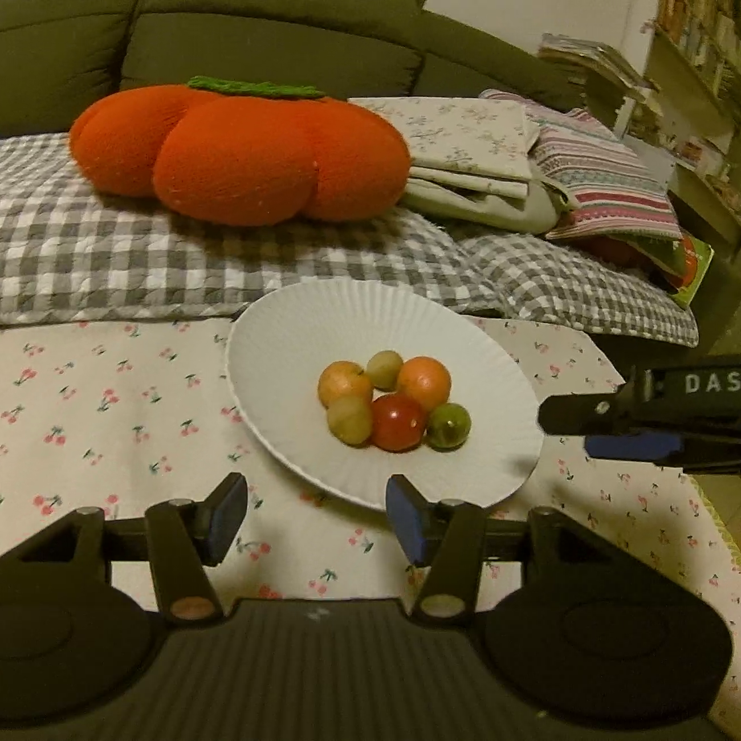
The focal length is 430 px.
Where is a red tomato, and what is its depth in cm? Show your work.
Position in the image: (398, 423)
Edges: (398, 452), (399, 393)
Span in the image = sqrt((399 - 398)**2 + (452 - 393)**2) = 59 px
Physical span ~ 3.5 cm
Depth = focal length * physical span / span in the image = 430 * 3.5 / 59 = 25.5 cm
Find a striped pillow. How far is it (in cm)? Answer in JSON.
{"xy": [602, 176], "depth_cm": 50.2}
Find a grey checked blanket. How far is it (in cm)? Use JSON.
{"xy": [37, 256], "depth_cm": 27.3}
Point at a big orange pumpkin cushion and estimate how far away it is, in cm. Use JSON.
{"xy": [237, 153], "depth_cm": 27.8}
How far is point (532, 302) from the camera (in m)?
0.426
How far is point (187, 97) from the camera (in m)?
0.304
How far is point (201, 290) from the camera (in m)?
0.314
